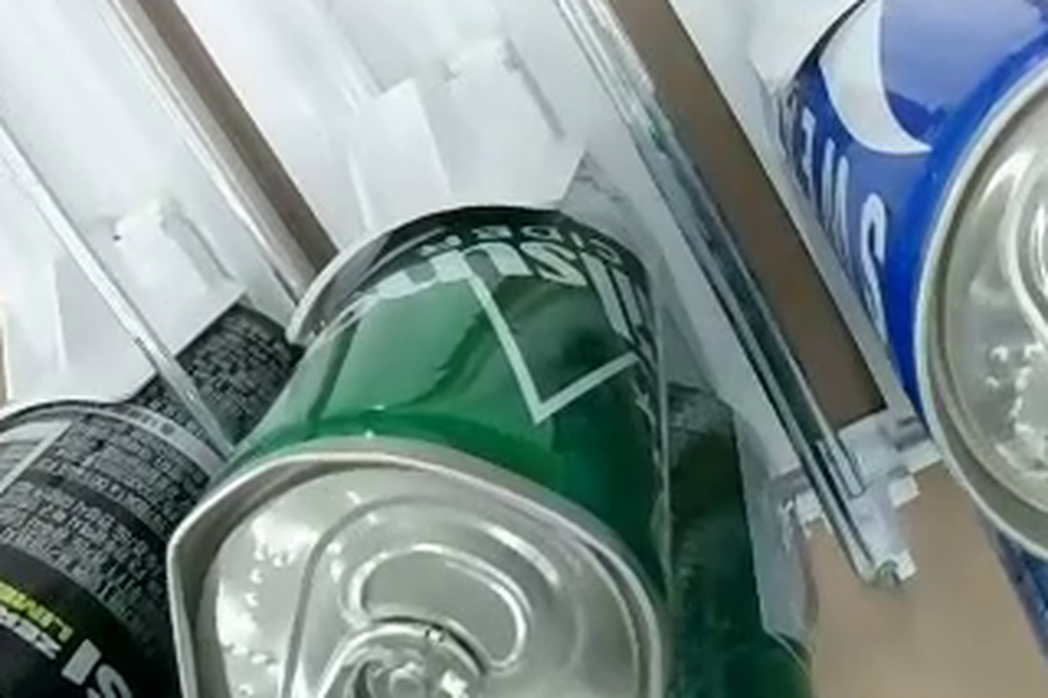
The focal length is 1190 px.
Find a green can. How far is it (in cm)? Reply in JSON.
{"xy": [420, 571], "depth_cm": 10.8}
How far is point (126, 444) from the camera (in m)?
0.176
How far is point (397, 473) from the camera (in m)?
0.105
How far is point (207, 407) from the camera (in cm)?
19.6
